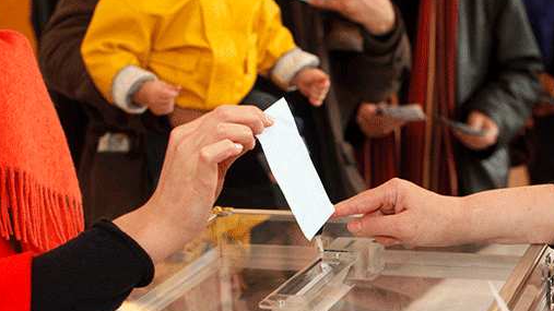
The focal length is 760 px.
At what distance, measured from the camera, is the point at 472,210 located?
1065 millimetres

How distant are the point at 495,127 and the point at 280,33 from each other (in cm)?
92

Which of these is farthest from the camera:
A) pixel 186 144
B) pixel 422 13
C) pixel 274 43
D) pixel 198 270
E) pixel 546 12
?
pixel 546 12

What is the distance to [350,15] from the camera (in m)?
1.59

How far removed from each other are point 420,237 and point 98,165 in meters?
0.77

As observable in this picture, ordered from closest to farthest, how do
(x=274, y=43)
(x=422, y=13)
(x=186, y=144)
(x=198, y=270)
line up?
1. (x=186, y=144)
2. (x=198, y=270)
3. (x=274, y=43)
4. (x=422, y=13)

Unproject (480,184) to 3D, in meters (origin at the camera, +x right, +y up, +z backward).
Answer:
(0.60, -0.09, -2.22)

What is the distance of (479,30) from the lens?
220 centimetres

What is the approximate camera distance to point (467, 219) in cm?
106

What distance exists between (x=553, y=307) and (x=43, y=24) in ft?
5.25

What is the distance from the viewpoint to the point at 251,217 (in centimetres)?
122

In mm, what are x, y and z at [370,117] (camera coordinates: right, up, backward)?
(263, 107, -2109)

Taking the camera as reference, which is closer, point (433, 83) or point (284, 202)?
point (284, 202)

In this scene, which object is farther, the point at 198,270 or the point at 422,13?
the point at 422,13

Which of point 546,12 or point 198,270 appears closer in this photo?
point 198,270

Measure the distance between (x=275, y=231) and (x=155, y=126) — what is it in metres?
0.41

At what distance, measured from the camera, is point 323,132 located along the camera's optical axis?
1.62 meters

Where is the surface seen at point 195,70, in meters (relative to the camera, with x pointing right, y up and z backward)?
(-0.15, 0.15, -1.38)

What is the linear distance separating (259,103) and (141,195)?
1.00 ft

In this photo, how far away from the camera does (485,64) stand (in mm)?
2236

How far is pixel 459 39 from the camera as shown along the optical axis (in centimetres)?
218

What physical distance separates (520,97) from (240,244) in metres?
1.35

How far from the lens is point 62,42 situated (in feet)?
4.98
